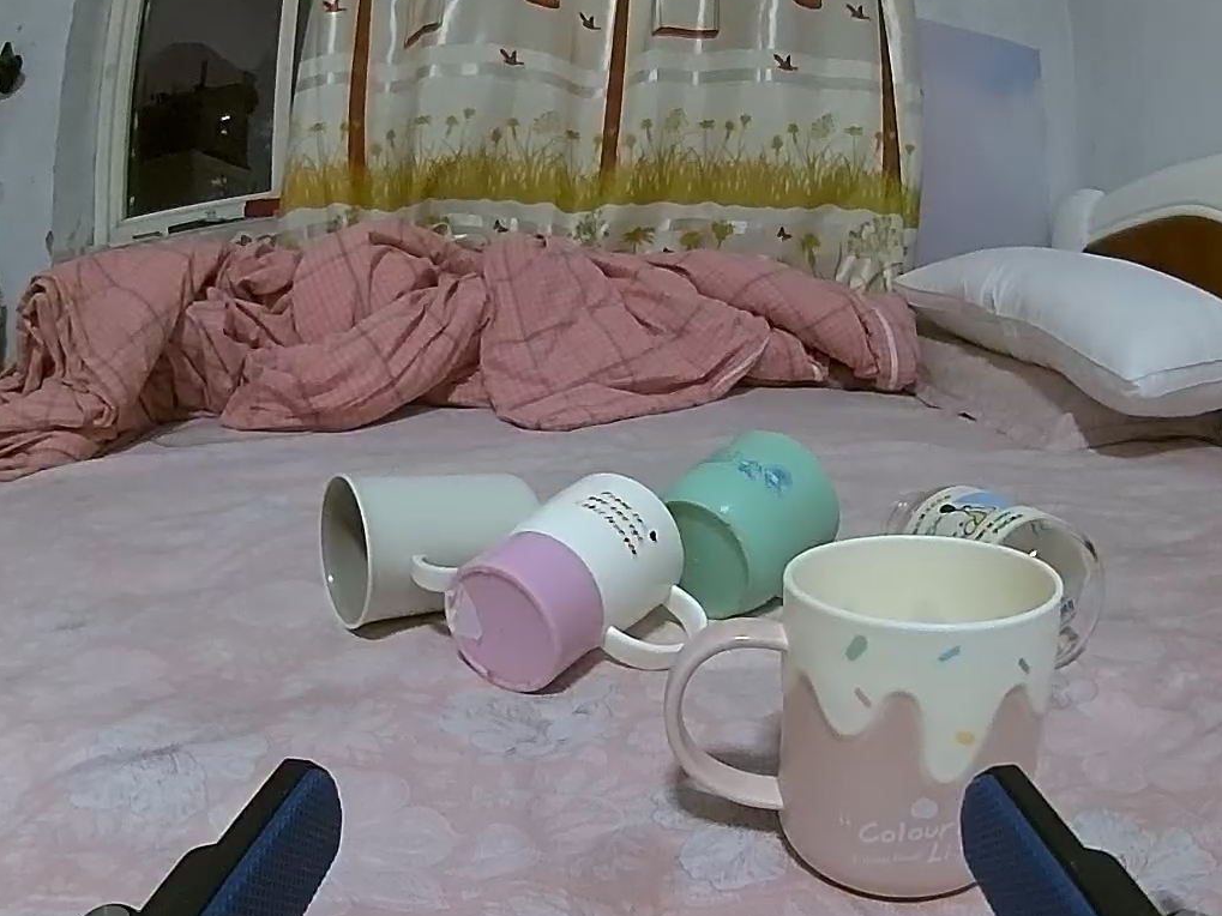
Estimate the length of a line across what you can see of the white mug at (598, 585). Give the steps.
True size ≈ 12.2 cm
Opposite edges: (460, 653), (681, 545)
Size in the image = √((681 - 460)² + (653 - 545)²) = 246 px
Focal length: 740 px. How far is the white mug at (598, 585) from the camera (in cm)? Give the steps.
Depth = focal length × true size / size in the image = 740 × 12.2 / 246 = 36.7 cm
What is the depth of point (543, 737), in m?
0.29
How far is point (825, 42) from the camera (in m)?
1.10
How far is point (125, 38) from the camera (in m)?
1.08
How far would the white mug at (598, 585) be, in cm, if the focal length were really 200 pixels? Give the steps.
Depth = focal length × true size / size in the image = 200 × 12.2 / 246 = 9.9 cm
